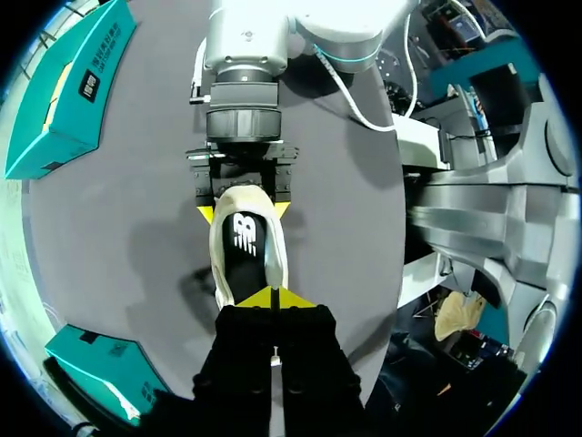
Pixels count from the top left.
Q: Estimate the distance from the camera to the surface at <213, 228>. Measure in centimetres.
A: 20.0 centimeters
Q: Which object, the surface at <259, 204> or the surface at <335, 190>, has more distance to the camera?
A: the surface at <335, 190>
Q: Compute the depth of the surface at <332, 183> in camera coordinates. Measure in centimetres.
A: 31.9 centimeters
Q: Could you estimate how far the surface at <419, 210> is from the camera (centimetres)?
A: 59.7 centimeters
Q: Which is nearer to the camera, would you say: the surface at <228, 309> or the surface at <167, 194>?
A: the surface at <228, 309>
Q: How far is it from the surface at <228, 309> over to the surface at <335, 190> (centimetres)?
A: 27.9 centimeters
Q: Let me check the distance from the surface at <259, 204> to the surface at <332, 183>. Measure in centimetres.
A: 17.7 centimeters
